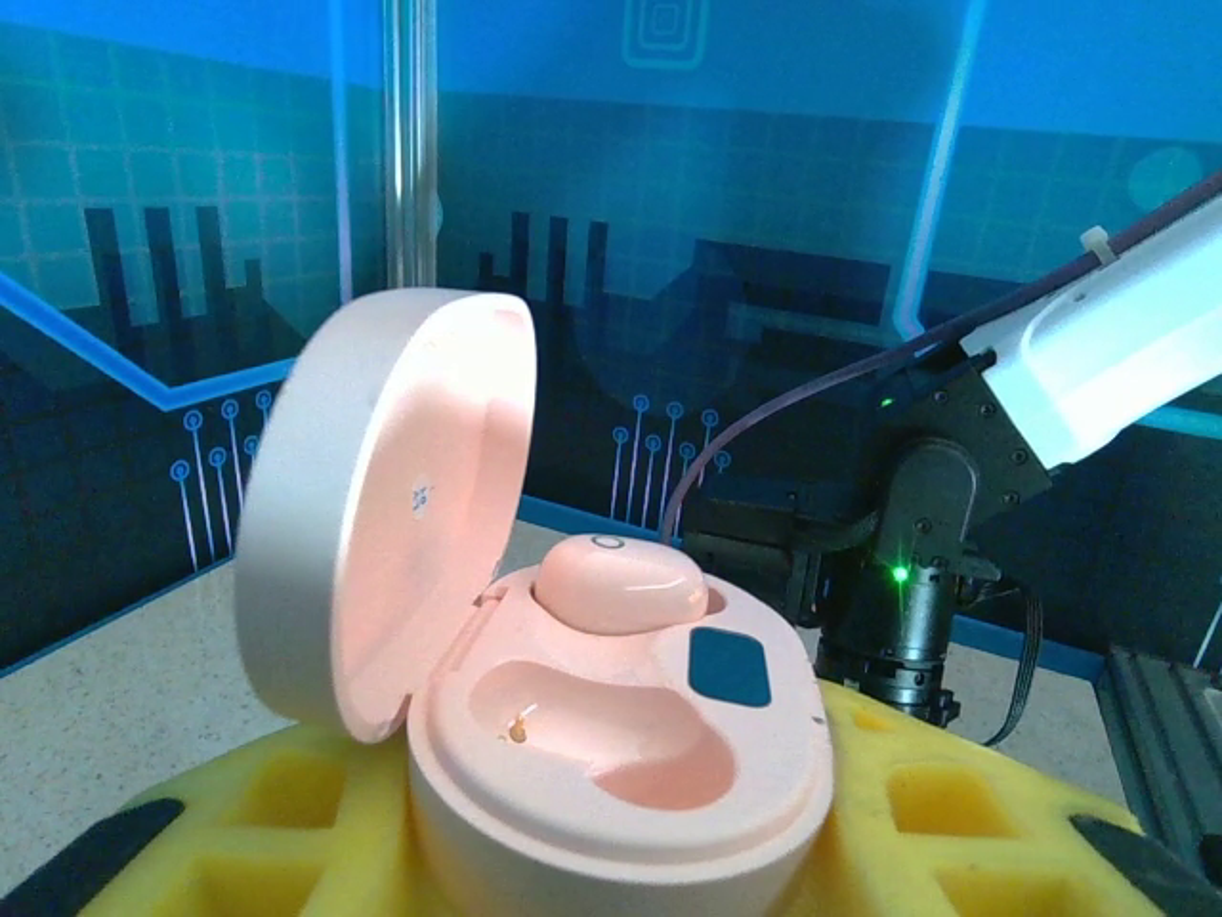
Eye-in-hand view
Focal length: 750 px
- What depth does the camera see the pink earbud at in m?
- Around 0.088m.
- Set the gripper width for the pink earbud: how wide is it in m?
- About 0.012m across.
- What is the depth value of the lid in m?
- Close to 0.063m.
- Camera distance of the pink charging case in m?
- 0.071m or so.
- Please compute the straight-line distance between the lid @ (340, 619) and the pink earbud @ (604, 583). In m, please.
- Straight line: 0.034m.
